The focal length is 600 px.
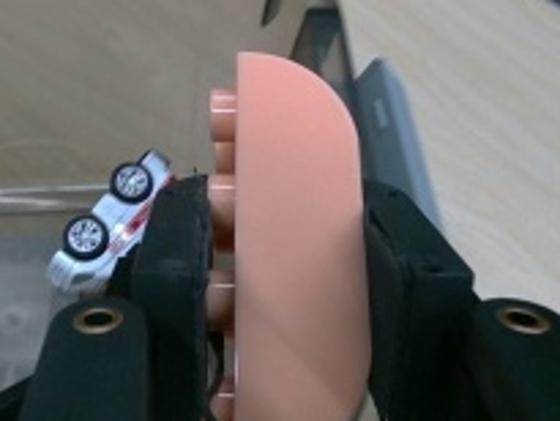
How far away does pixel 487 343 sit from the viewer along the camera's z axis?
0.227 ft

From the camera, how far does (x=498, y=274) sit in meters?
0.286

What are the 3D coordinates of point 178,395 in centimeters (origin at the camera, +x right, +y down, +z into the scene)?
(-1.3, 2.4, 7.8)

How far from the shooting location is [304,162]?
0.103m

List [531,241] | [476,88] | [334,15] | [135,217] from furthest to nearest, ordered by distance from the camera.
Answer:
[476,88], [531,241], [135,217], [334,15]

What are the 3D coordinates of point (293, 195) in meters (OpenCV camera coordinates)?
(0.002, -0.003, 0.098)

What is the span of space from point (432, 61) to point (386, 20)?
0.123ft

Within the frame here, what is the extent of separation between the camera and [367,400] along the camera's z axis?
90 millimetres

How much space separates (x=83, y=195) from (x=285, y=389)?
20.9 centimetres

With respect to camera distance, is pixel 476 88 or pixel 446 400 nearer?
pixel 446 400

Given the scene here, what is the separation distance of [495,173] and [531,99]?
0.188 feet

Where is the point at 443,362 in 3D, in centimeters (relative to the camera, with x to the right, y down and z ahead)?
(2.1, 1.9, 7.9)

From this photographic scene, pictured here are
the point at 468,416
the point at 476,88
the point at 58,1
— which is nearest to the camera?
the point at 468,416

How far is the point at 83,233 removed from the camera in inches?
8.42

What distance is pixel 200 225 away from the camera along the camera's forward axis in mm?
89

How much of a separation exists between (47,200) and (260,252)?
204 millimetres

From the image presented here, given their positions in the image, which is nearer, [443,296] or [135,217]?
[443,296]

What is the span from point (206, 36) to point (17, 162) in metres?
0.130

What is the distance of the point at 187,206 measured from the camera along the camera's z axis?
94 mm

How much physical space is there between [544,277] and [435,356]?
23.4cm

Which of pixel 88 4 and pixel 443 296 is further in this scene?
pixel 88 4

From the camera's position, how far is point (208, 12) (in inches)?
7.62

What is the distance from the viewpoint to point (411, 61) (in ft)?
1.110
